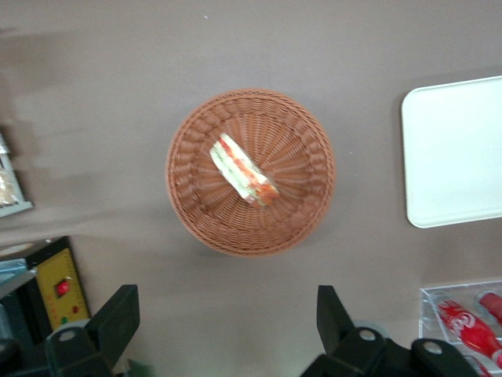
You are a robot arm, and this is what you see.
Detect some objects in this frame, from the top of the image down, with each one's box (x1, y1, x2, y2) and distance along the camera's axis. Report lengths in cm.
- white rectangular tray: [402, 76, 502, 228]; 56.1 cm
- brown wicker basket: [166, 89, 336, 257]; 55.1 cm
- wrapped sandwich: [210, 133, 279, 207]; 49.8 cm
- clear plastic container: [419, 281, 502, 376]; 63.6 cm
- red cola bottle: [435, 296, 502, 368]; 51.3 cm

